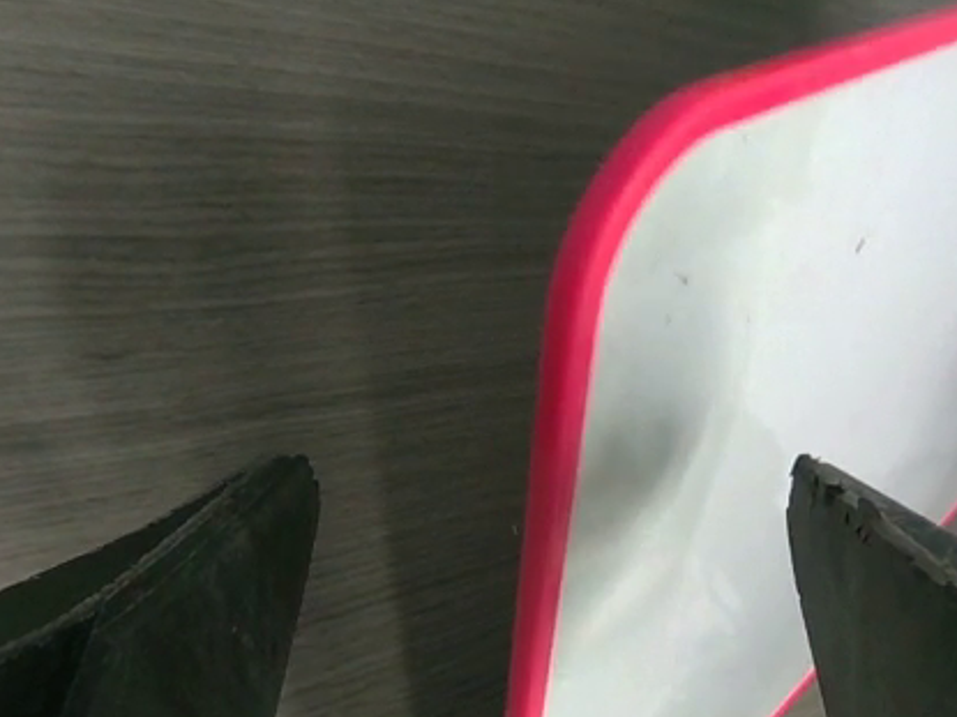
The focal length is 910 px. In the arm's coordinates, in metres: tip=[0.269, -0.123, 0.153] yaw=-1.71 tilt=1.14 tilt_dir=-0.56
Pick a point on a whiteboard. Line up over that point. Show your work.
Whiteboard: pixel (835, 257)
Spot straight below the gripper: (549, 475)
Gap right in the picture ≈ 0.057 m
Gap up in the picture ≈ 0.042 m
Picture right, in the arm's axes = (cos(yaw), sin(yaw)) = (cos(-1.71), sin(-1.71)) = (-0.139, -0.990)
Picture up, in the arm's axes = (-sin(yaw), cos(yaw)) = (0.990, -0.139)
Move = gap right × picture right + gap up × picture up = 0.057 × (-0.139, -0.990) + 0.042 × (0.990, -0.139) = (0.034, -0.062) m
New position = tip + move = (0.269, -0.123) + (0.034, -0.062) = (0.303, -0.185) m
Length of the move = √(0.034² + (-0.062)²) = 0.071 m
Already lined up (within 0.02 m)? 0.071 ≥ 0.02, so no
